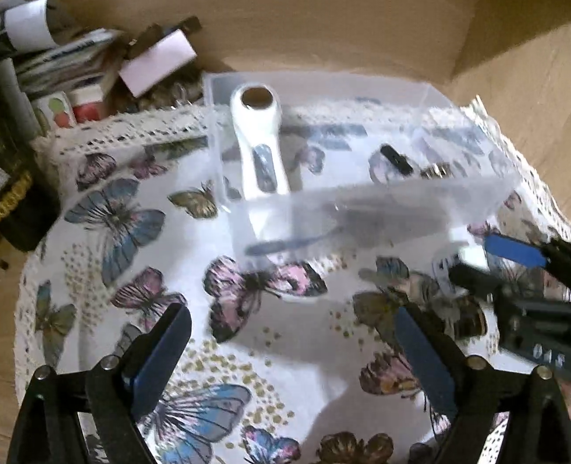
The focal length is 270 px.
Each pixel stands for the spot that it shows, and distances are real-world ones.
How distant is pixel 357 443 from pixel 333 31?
1.372 feet

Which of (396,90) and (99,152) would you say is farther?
(396,90)

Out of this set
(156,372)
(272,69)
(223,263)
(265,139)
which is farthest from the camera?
(272,69)

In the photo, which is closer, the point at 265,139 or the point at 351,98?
the point at 265,139

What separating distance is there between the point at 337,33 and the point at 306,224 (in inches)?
11.68

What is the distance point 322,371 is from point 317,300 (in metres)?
0.05

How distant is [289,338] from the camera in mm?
155

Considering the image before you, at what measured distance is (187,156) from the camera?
23.6cm

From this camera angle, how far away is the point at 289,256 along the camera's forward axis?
0.18 metres

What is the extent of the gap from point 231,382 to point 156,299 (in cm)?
6.9

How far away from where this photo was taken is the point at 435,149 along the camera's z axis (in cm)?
28.4

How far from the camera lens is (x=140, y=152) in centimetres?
21.7

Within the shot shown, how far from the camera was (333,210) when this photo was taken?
14.2cm

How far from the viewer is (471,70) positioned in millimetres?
317

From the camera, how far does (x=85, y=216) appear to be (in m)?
0.18

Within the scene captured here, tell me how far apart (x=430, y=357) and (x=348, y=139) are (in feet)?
0.84

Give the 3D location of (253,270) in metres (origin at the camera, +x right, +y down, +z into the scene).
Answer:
(-0.021, 0.026, 0.177)

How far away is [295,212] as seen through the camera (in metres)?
0.14

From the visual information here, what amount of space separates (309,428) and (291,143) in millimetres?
246

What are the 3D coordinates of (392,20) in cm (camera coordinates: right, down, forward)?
(14.9, -29.9, 27.2)

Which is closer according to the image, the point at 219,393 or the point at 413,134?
the point at 219,393

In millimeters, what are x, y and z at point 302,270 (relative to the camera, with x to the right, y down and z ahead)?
(11, 26, 182)

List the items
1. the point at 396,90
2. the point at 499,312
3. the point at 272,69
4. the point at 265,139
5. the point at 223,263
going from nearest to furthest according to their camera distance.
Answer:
the point at 499,312, the point at 223,263, the point at 265,139, the point at 396,90, the point at 272,69
